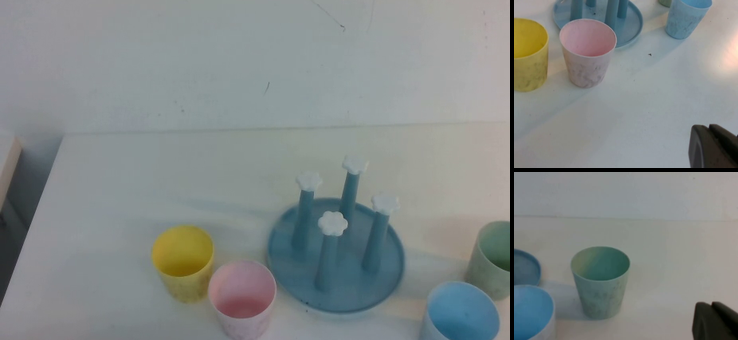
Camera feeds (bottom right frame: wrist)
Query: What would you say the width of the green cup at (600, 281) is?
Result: approximately 6.9 centimeters
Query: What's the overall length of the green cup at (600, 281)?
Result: approximately 10.8 centimeters
